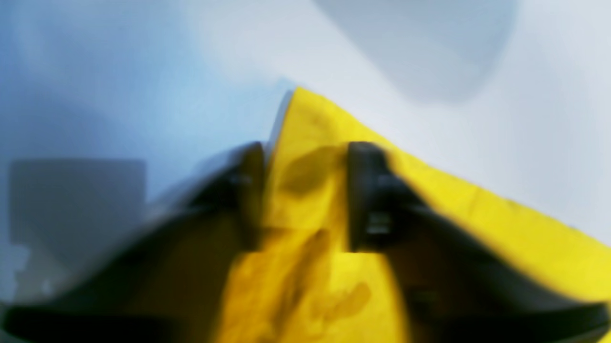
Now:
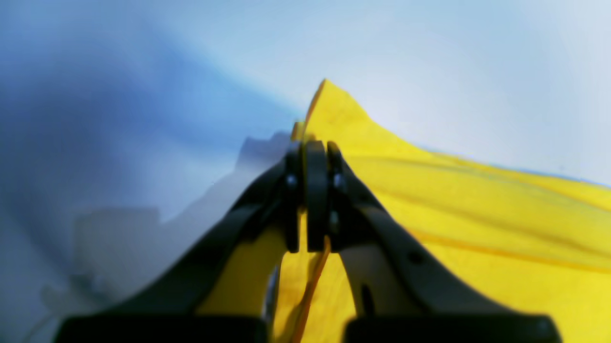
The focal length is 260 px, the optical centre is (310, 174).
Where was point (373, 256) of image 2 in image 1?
on the gripper
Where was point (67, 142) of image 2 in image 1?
out of view
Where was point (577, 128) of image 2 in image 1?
out of view
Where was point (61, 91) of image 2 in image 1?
out of view
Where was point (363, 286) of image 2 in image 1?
on the gripper
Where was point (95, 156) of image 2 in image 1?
out of view
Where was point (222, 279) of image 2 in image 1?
on the gripper
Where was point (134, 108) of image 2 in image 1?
out of view
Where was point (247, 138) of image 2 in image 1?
out of view
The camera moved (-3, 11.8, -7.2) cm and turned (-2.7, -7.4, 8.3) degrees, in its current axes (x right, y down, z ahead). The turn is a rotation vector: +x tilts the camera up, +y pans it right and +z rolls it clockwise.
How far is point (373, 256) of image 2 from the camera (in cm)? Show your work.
Same point in image 1: it moves with the camera, so can't triangulate
Depth ≈ 7.1 cm
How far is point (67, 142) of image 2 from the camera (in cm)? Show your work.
Same point in image 1: out of view, so can't triangulate
Depth ≈ 17.2 cm
